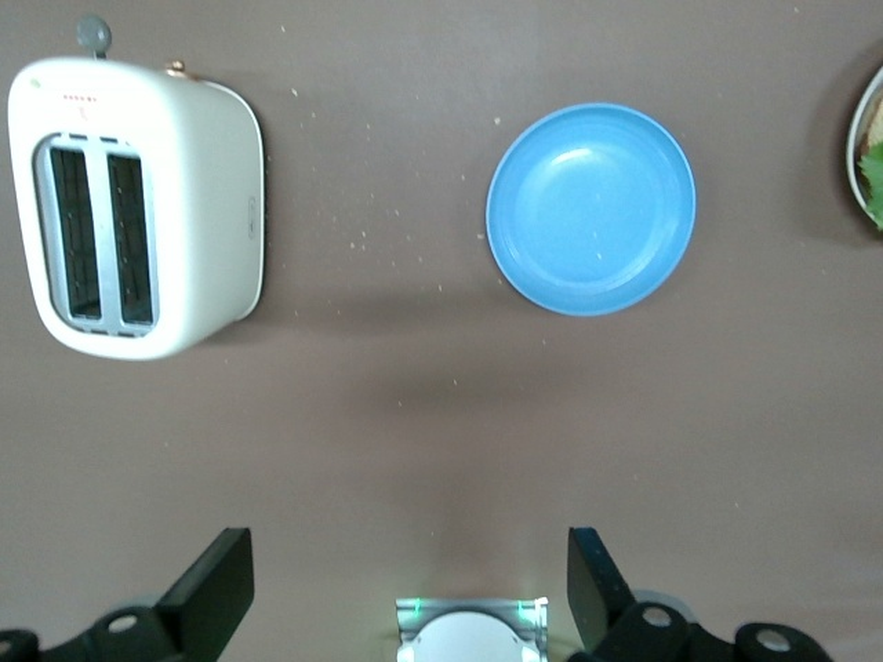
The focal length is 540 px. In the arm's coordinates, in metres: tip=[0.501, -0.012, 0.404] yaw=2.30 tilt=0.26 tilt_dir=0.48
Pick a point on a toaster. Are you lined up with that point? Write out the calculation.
Toaster: at (140, 162)
Where the gripper would land: (460, 264)
Offset right in the picture ≈ -0.246 m
Offset up in the picture ≈ 0.109 m
Picture right, in the arm's axes = (cos(yaw), sin(yaw)) = (cos(2.30), sin(2.30)) = (-0.666, 0.746)
Picture up, in the arm's axes = (-sin(yaw), cos(yaw)) = (-0.746, -0.666)
Move = offset right * picture right + offset up * picture up = -0.246 * (-0.666, 0.746) + 0.109 * (-0.746, -0.666) = (0.083, -0.256) m
Goal = tip + move = (0.501, -0.012) + (0.083, -0.256) = (0.584, -0.268) m
Length of the move = sqrt(0.083^2 + (-0.256)^2) = 0.269 m
Lined up (within 0.02 m)? 0.269 >= 0.02, so no
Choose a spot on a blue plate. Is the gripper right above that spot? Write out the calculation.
Blue plate: at (593, 192)
Where the gripper would land: (460, 264)
Offset right in the picture ≈ 0.131 m
Offset up in the picture ≈ 0.072 m
Picture right, in the arm's axes = (cos(yaw), sin(yaw)) = (cos(2.30), sin(2.30)) = (-0.666, 0.746)
Picture up, in the arm's axes = (-sin(yaw), cos(yaw)) = (-0.746, -0.666)
Move = offset right * picture right + offset up * picture up = 0.131 * (-0.666, 0.746) + 0.072 * (-0.746, -0.666) = (-0.141, 0.050) m
Goal = tip + move = (0.501, -0.012) + (-0.141, 0.050) = (0.360, 0.038) m
Length of the move = sqrt((-0.141)^2 + 0.050^2) = 0.150 m
Lined up (within 0.02 m)? 0.150 >= 0.02, so no
